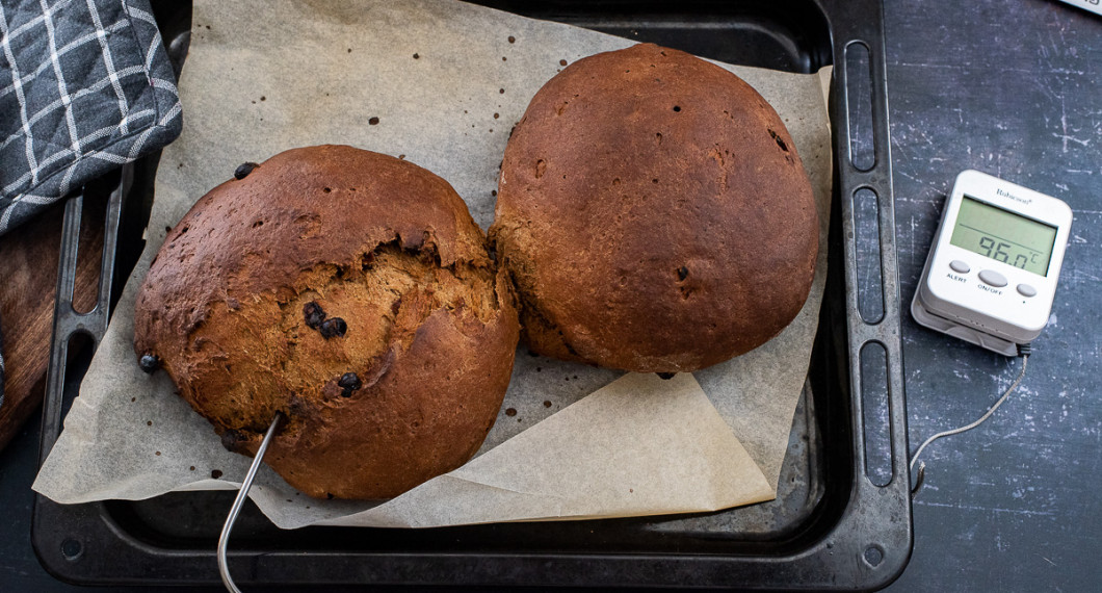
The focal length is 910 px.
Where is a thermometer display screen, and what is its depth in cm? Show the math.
Pixel: (1003, 236)
Opposite edges: (956, 218), (1051, 255)
Size in pixels = sqrt((1051 - 956)^2 + (255 - 218)^2) = 102 px
Actual size: about 5.5 cm
Depth = focal length * actual size / size in pixels = 910 * 5.5 / 102 = 49.1 cm
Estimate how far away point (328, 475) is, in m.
0.41
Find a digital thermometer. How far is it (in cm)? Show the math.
Pixel: (992, 262)
Opposite edges: (968, 339), (1018, 185)
Size in pixels = sqrt((1018 - 968)^2 + (339 - 185)^2) = 162 px
Actual size: about 8.7 cm
Depth = focal length * actual size / size in pixels = 910 * 8.7 / 162 = 48.9 cm
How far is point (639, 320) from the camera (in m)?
0.41
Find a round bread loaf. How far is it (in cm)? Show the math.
Pixel: (333, 320)
Opposite edges: (167, 238), (498, 401)
Size in pixels = sqrt((498 - 167)^2 + (401 - 238)^2) = 369 px
Actual size: about 16.0 cm
Depth = focal length * actual size / size in pixels = 910 * 16.0 / 369 = 39.5 cm
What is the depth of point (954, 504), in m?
0.49
